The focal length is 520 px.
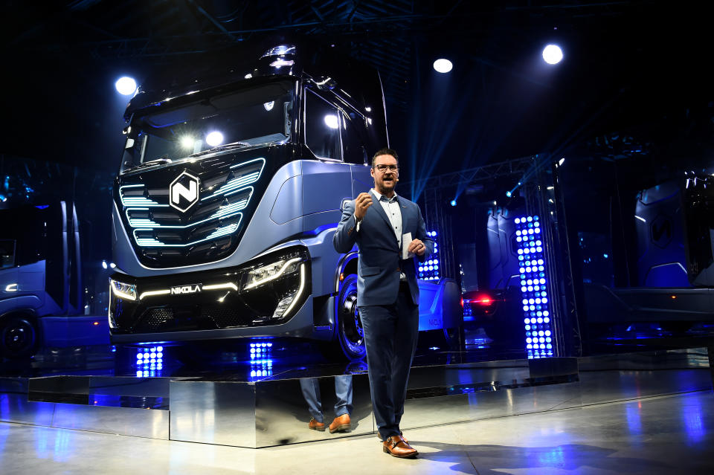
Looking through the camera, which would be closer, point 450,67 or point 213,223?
point 213,223

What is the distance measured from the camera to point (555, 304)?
892cm

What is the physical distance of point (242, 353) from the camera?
6168mm

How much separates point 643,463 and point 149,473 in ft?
7.43

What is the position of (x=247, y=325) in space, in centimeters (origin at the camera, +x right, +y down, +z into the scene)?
(-76, 61, 357)

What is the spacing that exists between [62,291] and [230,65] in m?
6.66

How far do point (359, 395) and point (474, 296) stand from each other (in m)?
7.46

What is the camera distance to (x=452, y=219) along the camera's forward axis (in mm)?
10531

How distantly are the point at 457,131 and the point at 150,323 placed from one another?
7.80 m

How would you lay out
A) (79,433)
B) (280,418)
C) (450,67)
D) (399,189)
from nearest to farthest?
(280,418) → (79,433) → (450,67) → (399,189)

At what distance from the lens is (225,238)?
3.69m

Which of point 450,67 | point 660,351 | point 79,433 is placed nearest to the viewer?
point 79,433

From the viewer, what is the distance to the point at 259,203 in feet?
12.0

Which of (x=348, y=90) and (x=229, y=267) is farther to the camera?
(x=348, y=90)

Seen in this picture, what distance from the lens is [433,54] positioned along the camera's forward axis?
8.22 m

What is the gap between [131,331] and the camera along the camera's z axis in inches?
154

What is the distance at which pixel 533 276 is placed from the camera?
9.29 metres

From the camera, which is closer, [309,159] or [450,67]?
[309,159]

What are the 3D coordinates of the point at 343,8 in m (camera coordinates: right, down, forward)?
(-0.20, -3.34, 7.53)

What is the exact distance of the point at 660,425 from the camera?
314 centimetres

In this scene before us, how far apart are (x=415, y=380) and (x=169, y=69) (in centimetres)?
329

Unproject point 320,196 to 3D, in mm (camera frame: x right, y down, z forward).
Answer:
(-275, -306, 3863)

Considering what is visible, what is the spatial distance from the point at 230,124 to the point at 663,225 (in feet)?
29.3
